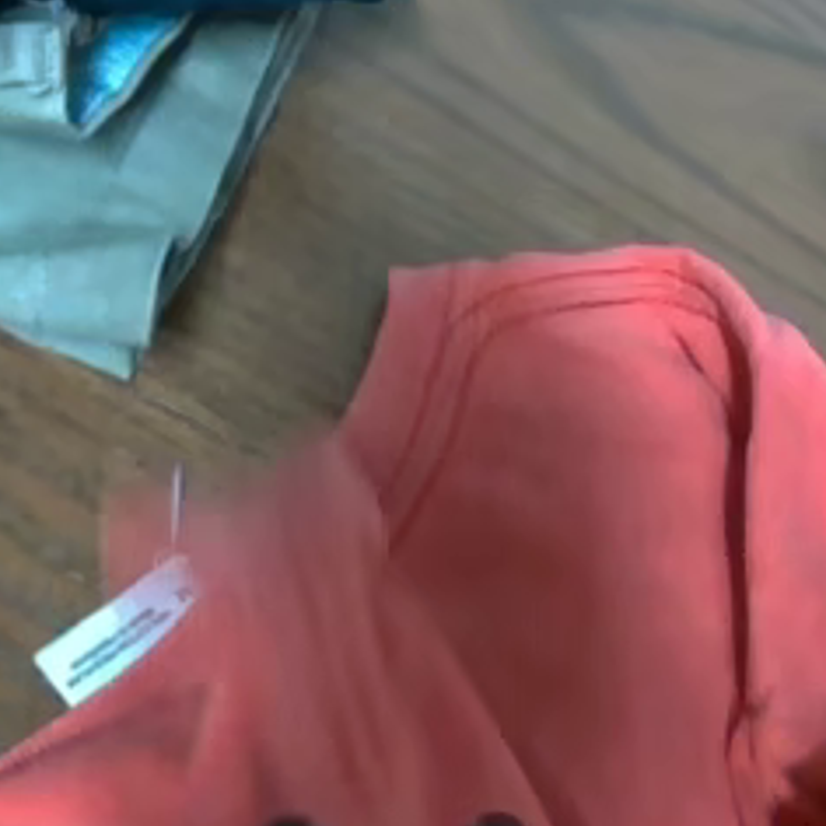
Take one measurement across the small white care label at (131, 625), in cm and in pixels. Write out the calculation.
Physical size ~ 2.9 cm
Edge pixels: (50, 684), (192, 582)
Size in the image = sqrt((192 - 50)**2 + (684 - 582)**2) = 175 px
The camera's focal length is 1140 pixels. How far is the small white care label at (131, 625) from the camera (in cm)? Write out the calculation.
Depth = focal length * physical size / size in the image = 1140 * 2.9 / 175 = 18.9 cm
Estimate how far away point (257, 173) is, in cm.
24.5
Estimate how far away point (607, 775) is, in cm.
20.5
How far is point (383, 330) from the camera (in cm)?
22.9
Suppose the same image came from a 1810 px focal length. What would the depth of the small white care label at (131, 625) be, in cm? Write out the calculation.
Depth = focal length * physical size / size in the image = 1810 * 2.9 / 175 = 30.0 cm
